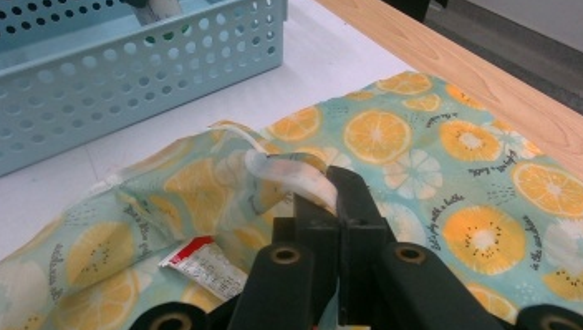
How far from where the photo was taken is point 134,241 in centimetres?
21.7

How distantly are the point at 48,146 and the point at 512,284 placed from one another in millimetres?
343

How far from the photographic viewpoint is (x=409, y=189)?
25.6cm

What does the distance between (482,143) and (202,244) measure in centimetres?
21.2

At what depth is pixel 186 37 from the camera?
28.5cm

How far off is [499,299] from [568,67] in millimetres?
1556

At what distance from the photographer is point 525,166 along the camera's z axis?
252 millimetres

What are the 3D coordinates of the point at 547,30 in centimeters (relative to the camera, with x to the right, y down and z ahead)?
(98.2, -51.5, 138.6)

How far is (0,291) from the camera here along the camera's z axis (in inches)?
6.64

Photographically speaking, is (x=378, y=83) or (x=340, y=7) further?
(x=340, y=7)

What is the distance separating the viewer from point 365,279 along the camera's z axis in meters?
0.079

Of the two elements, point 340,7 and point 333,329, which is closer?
point 333,329

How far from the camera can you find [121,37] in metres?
0.257

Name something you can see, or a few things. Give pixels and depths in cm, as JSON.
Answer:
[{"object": "small red-and-white packet", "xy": [202, 269], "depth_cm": 20.5}]

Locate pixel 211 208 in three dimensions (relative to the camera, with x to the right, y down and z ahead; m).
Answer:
(-0.043, 0.023, 0.192)

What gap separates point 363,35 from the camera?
401mm

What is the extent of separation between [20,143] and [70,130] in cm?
3.4

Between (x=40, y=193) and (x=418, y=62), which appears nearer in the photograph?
(x=40, y=193)
